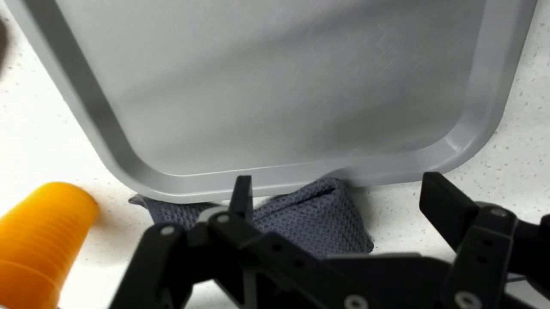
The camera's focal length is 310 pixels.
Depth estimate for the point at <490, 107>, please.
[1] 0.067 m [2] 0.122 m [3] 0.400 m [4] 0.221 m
[4]
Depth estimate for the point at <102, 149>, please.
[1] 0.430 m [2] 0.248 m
[2]
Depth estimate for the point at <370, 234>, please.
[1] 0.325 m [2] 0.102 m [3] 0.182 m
[1]
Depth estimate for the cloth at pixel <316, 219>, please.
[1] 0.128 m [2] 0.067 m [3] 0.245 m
[3]
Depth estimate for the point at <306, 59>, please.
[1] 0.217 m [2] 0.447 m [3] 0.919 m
[1]
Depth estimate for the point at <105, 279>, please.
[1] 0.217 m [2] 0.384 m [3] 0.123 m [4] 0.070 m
[2]
